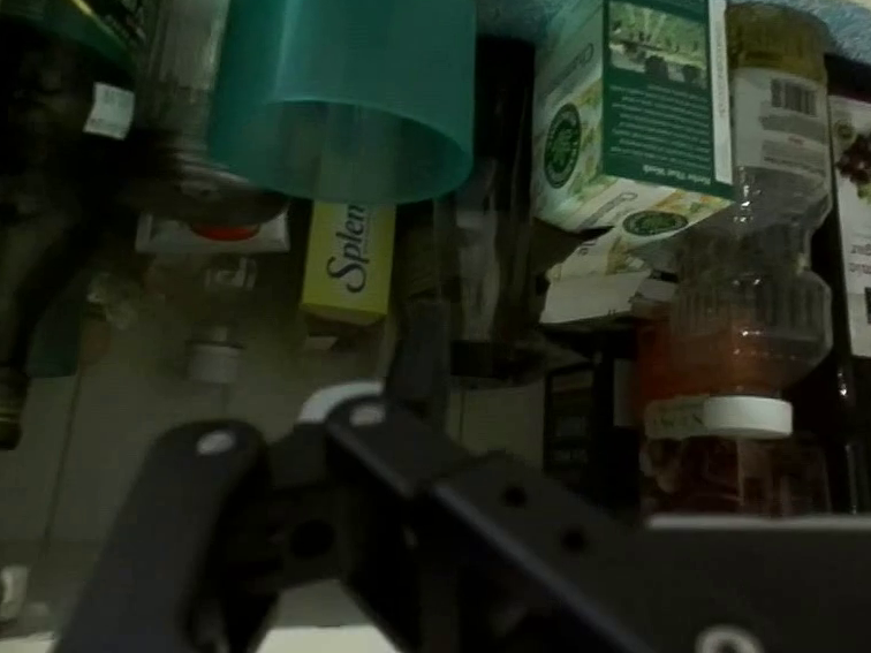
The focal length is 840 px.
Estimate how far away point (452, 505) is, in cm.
8.9
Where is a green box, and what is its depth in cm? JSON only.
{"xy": [666, 77], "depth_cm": 38.6}
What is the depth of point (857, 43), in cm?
45.8
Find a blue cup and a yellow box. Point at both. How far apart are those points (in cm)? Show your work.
Blue cup: at (345, 66), depth ≈ 24.8 cm
Yellow box: at (349, 257), depth ≈ 47.1 cm
Difference in the image plane ≈ 7.3 cm
Depth difference = 47.1 − 24.8 = 22.3 cm
Straight-line distance = √(difference in the image plane² + depth difference²) = √(7.3² + 22.3²) = 23.5 cm
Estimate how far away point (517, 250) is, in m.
0.436
